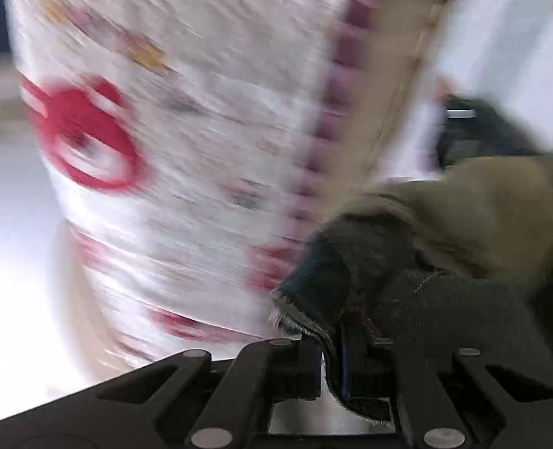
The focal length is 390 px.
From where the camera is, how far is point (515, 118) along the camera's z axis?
274mm

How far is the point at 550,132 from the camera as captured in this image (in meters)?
0.234

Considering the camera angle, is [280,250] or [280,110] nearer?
[280,110]

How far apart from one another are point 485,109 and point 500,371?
30.2 cm

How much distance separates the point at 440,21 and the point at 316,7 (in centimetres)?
14.7

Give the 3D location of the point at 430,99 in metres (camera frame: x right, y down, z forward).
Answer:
(0.180, -0.150, 0.428)

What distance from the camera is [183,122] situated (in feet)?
1.733

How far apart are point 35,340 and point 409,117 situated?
205.5 centimetres

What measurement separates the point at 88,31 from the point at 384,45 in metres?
0.378

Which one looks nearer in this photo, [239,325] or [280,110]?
[280,110]

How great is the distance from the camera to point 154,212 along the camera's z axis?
675 mm

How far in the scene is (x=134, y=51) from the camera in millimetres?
446

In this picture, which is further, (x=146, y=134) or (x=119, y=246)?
(x=119, y=246)

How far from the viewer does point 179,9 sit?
0.403 m

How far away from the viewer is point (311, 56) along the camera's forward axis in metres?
0.451

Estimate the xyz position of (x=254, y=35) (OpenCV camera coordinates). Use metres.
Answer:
(-0.031, -0.223, 0.431)

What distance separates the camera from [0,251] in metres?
1.950
